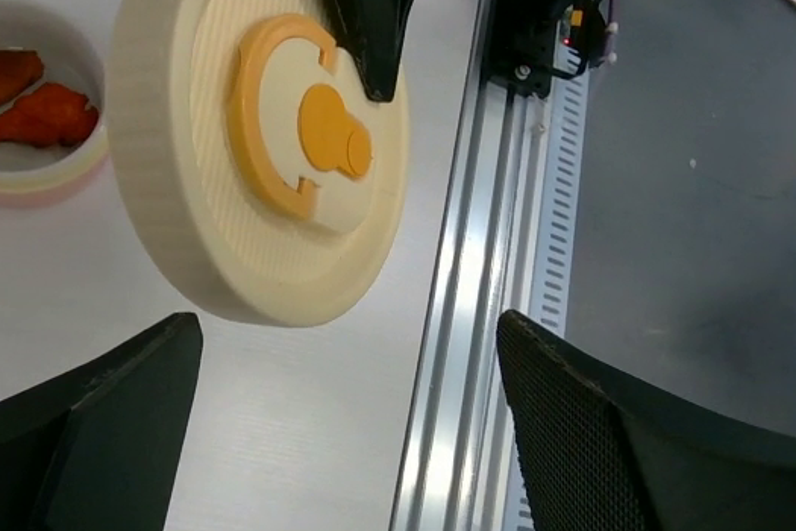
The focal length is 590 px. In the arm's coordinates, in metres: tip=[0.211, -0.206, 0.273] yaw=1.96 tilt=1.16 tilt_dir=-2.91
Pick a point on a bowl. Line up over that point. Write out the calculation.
Bowl: at (20, 175)
Where the gripper would land: (316, 338)
Gap right in the image ≈ -0.117 m
Gap up in the image ≈ 0.103 m
Image right, in the arm's axes = (cos(yaw), sin(yaw)) = (cos(1.96), sin(1.96)) = (-0.379, 0.925)
Image up, in the arm's axes = (-sin(yaw), cos(yaw)) = (-0.925, -0.379)
Move = gap right × image right + gap up × image up = -0.117 × (-0.379, 0.925) + 0.103 × (-0.925, -0.379) = (-0.051, -0.147) m
Goal = tip + move = (0.211, -0.206) + (-0.051, -0.147) = (0.160, -0.353) m
Distance to move = √((-0.051)² + (-0.147)²) = 0.156 m
Lined up to begin with (within 0.02 m)? 0.156 ≥ 0.02, so no
